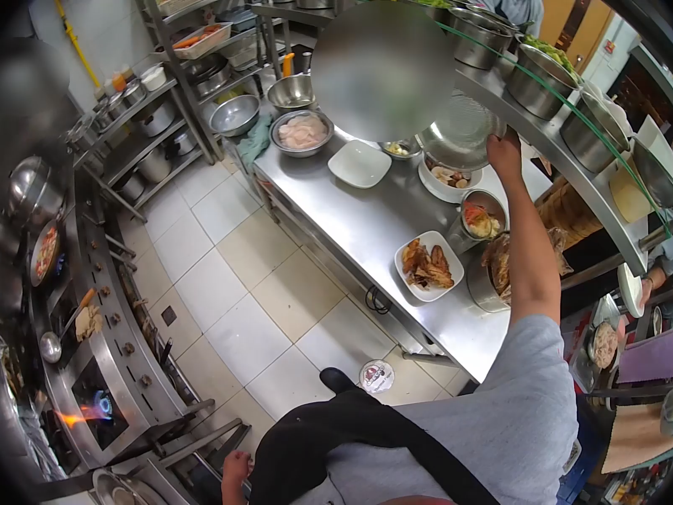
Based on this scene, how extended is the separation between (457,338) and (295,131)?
72.9 centimetres

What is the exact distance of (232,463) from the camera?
45.7 centimetres

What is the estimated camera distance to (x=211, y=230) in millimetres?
1642

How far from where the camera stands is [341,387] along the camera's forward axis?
4.269ft

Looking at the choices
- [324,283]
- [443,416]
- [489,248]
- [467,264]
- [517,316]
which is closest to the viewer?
[443,416]

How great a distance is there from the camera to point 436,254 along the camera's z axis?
24.00 inches

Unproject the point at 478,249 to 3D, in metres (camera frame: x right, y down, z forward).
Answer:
(0.377, -0.008, 0.614)

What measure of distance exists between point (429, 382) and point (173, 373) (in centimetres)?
146.7

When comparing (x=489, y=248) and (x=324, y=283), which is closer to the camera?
(x=489, y=248)

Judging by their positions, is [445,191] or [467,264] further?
[445,191]

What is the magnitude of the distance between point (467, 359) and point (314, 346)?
975mm

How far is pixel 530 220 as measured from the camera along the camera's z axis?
335mm

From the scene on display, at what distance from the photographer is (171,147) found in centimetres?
146.1

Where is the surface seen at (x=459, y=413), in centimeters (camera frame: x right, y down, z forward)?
(12.5, 16.7, 20.6)

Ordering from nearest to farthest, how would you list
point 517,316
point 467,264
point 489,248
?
point 517,316 < point 489,248 < point 467,264

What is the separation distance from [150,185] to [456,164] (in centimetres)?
199.5

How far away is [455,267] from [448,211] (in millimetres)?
189

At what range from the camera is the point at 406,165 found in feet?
2.362

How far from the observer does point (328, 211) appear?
1529 millimetres

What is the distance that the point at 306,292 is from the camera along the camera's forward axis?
1.453 metres

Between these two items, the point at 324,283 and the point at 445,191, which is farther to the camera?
the point at 324,283

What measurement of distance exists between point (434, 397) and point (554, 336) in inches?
53.92

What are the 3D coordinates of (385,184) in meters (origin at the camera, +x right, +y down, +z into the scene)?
(0.139, -0.193, 0.706)
